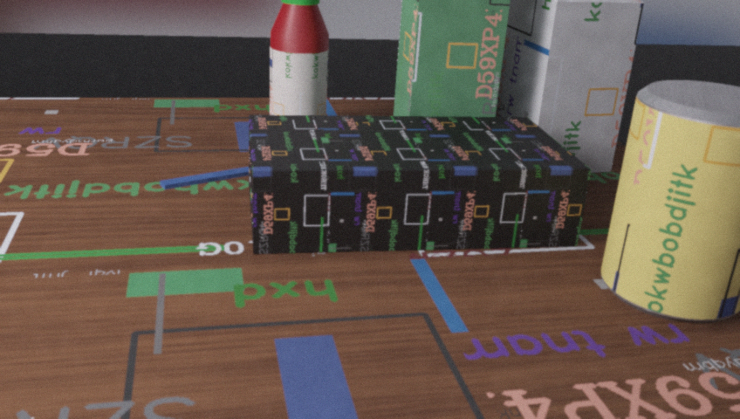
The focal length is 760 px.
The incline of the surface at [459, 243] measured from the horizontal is 89°.
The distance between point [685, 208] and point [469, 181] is 12 cm.
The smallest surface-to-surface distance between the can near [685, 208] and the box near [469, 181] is 3 cm.
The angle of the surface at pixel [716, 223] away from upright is 0°.
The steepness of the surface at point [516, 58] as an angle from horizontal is 90°.
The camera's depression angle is 23°.
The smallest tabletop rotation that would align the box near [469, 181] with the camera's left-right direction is 10°.
